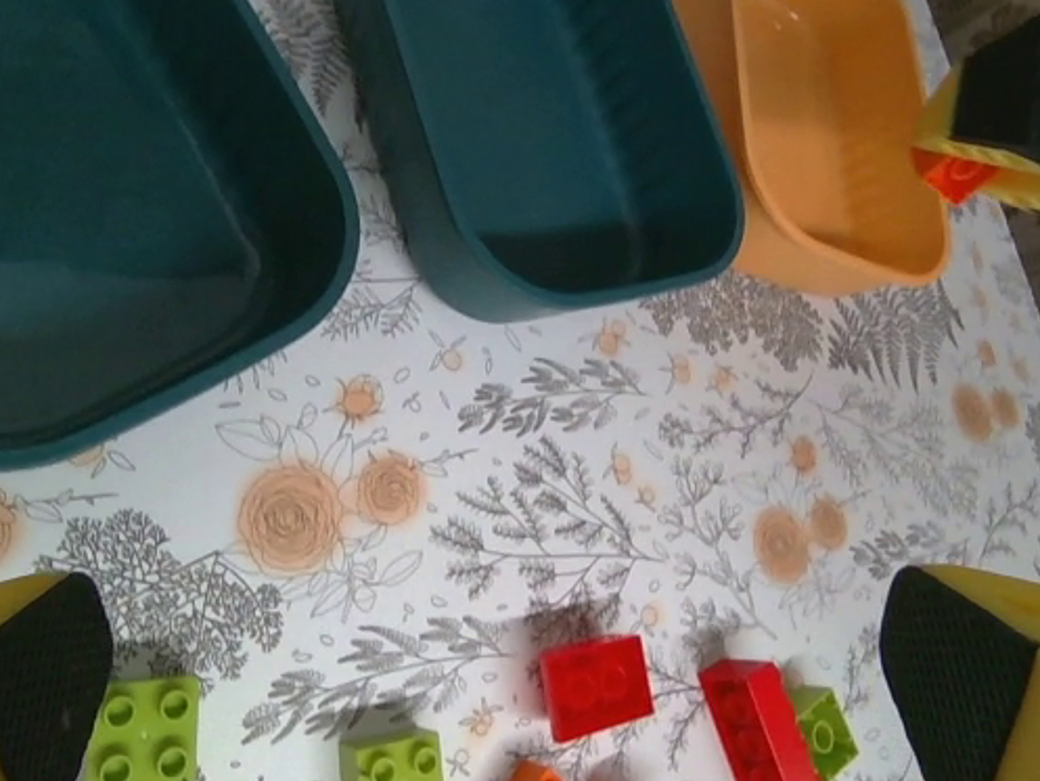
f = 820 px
Need to know the nearer one: the orange container or the green lego seen at (x=390, y=773). Reply in plain English.
=> Going with the green lego.
Test: the glossy red brick seen at (x=599, y=689) width greater than 0.014 m?
=> Yes.
